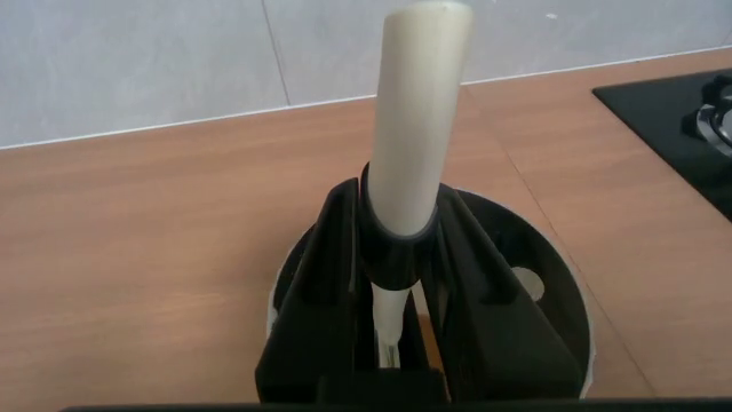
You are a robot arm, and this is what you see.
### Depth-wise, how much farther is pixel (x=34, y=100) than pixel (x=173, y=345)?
24.5 cm

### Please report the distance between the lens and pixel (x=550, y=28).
65.7 cm

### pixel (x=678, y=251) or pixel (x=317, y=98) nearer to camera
pixel (x=678, y=251)

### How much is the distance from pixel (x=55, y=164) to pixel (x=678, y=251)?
88.0 cm

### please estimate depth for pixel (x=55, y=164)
57.8 cm

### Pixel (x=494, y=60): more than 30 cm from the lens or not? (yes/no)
yes

